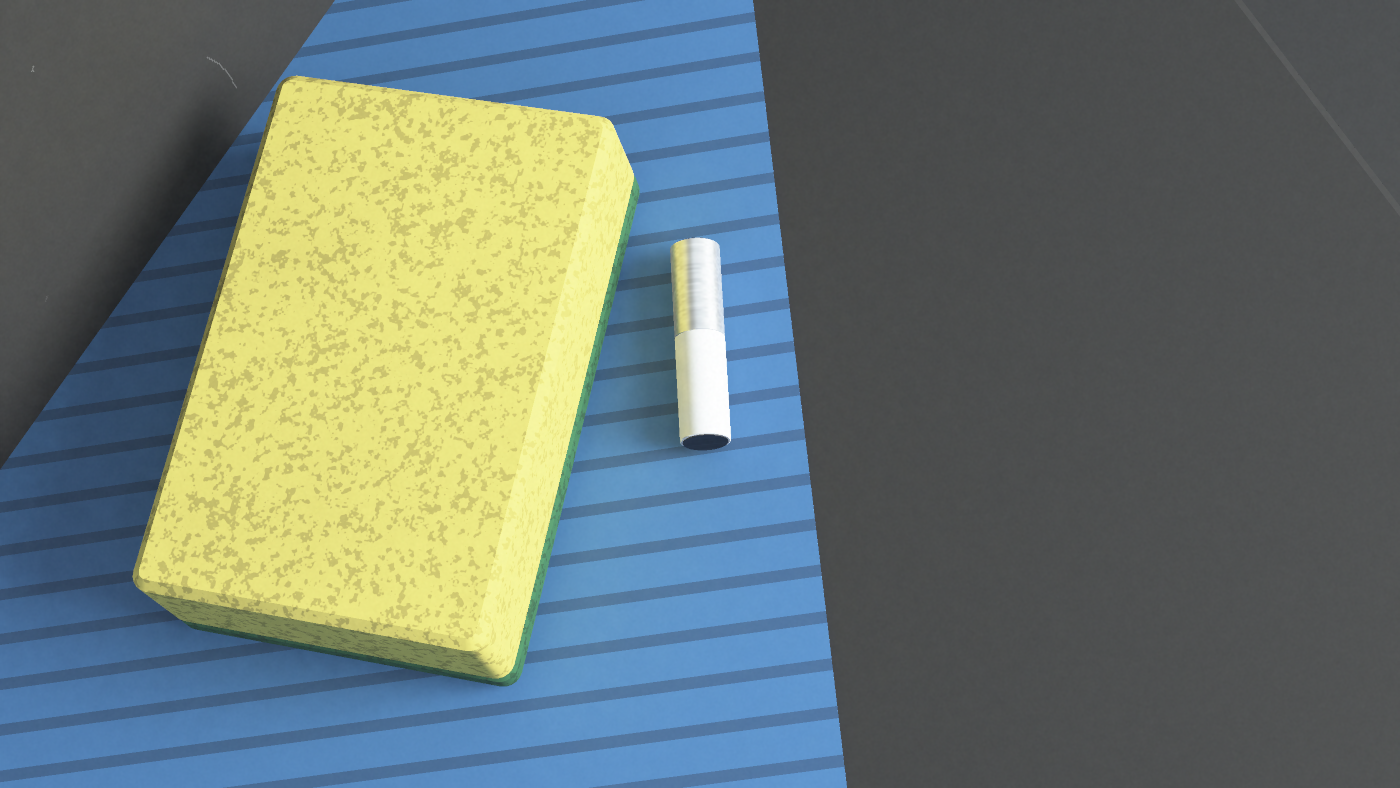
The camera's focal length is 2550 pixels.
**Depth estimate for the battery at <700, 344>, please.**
0.526 m.

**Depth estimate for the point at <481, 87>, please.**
0.566 m.

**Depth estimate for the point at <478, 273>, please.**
0.515 m.

